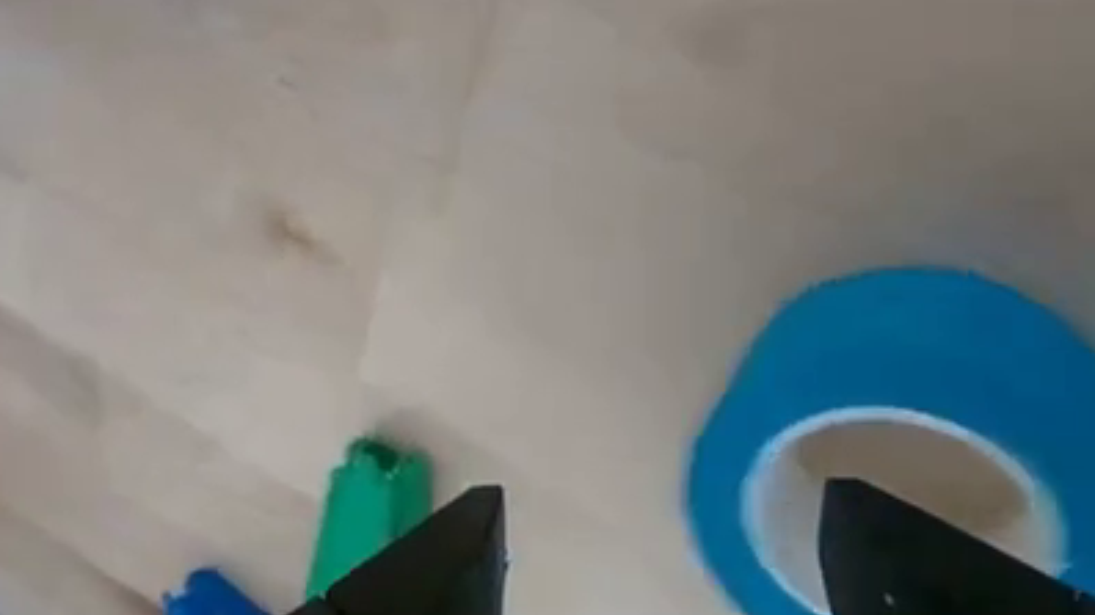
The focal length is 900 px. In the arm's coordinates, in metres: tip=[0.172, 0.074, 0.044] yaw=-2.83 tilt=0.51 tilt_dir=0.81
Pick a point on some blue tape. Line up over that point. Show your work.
Blue tape: pixel (917, 453)
Where the gripper would land: (744, 377)
Error right in the image ≈ 0.026 m
Error up in the image ≈ -0.015 m
Image right, in the arm's axes = (cos(yaw), sin(yaw)) = (cos(-2.83), sin(-2.83)) = (-0.952, -0.307)
Image up, in the arm's axes = (-sin(yaw), cos(yaw)) = (0.307, -0.952)
Move = error right · image right + error up · image up = 0.026 · (-0.952, -0.307) + (-0.015) · (0.307, -0.952) = (-0.029, 0.006) m
Target = tip + move = (0.172, 0.074) + (-0.029, 0.006) = (0.143, 0.080) m
Length of the move = √((-0.029)² + 0.006²) = 0.030 m
Lined up before moving (within 0.02 m)? 0.030 ≥ 0.02, so no
